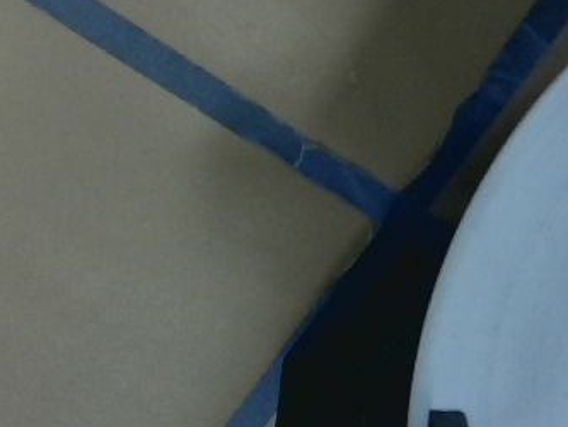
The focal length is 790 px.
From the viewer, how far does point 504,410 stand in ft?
0.60

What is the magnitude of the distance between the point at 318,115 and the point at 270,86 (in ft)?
0.05

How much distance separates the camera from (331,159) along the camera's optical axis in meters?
0.20

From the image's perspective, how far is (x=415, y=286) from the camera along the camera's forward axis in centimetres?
21.2

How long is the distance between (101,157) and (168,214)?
22 mm

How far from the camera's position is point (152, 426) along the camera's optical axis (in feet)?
0.77

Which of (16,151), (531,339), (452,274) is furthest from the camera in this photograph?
(16,151)

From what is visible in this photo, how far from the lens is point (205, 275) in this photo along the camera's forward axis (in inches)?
8.46

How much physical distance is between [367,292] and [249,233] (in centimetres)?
3.6

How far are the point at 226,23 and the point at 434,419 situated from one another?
0.338 ft

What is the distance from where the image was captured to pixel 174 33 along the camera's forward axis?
19.2cm

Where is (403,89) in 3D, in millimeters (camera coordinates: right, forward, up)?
(30, 195, 31)

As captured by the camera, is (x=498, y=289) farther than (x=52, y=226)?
No

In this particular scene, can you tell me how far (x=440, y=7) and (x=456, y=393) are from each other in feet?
0.30

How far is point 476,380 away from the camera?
0.18 meters

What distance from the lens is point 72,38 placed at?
19.4cm

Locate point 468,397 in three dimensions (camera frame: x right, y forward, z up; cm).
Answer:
(4.1, 17.5, -4.1)

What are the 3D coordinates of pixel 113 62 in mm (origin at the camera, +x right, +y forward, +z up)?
(-41, 196, 37)

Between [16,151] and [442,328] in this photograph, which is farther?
[16,151]

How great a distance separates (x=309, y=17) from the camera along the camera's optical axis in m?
0.19

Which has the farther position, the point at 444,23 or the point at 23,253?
the point at 23,253

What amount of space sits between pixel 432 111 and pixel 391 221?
0.102 ft

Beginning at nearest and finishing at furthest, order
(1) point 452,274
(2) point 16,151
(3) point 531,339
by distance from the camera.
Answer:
(1) point 452,274 → (3) point 531,339 → (2) point 16,151
